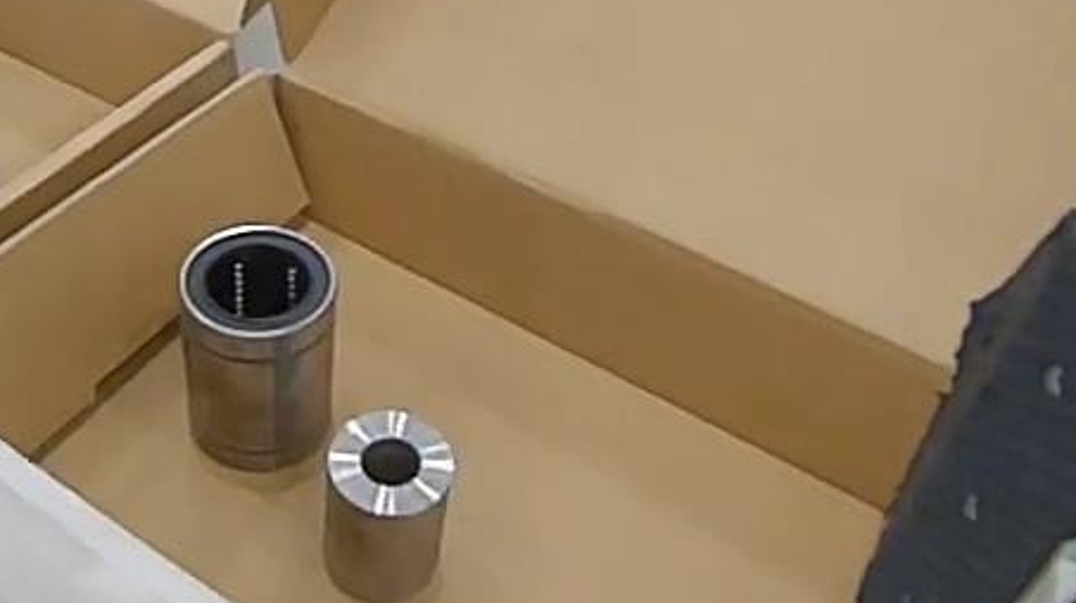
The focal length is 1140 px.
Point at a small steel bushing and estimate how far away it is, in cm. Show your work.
Position in the image: (390, 504)
Edge pixels: (324, 508), (447, 508)
Size in pixels = 447 - 324 = 123 px
Physical size: about 3.6 cm
Distance = focal length * physical size / size in pixels = 1140 * 3.6 / 123 = 33.4 cm
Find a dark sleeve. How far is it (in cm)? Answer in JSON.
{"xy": [264, 354], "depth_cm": 35.6}
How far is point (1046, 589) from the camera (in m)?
0.078
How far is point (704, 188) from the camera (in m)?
0.394
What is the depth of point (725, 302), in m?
0.387
